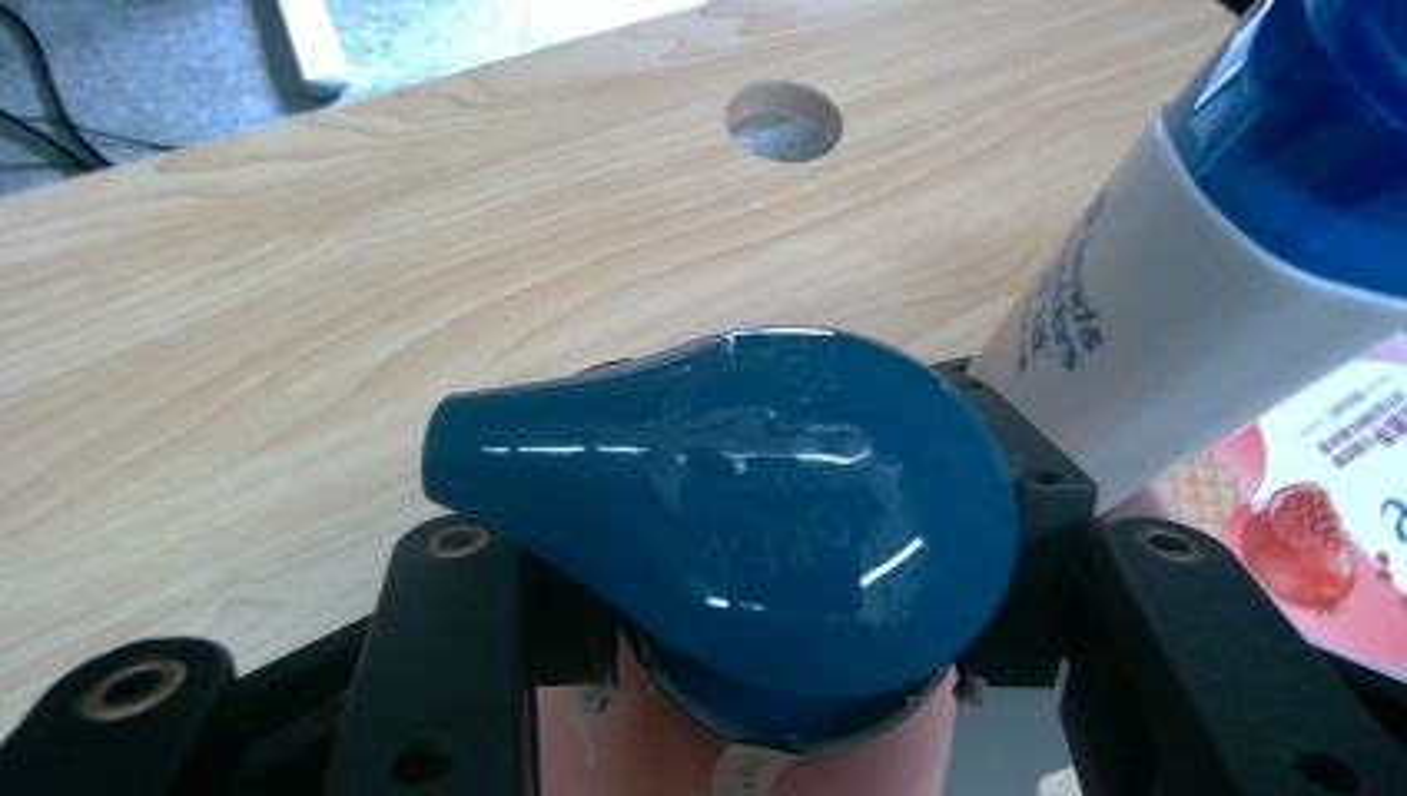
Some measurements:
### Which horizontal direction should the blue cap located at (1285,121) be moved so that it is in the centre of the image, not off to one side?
left

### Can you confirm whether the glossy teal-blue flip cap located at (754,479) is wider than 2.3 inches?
no

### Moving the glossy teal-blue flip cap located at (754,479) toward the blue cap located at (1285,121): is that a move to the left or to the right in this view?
right

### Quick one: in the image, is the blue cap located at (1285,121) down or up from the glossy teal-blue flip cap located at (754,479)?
up

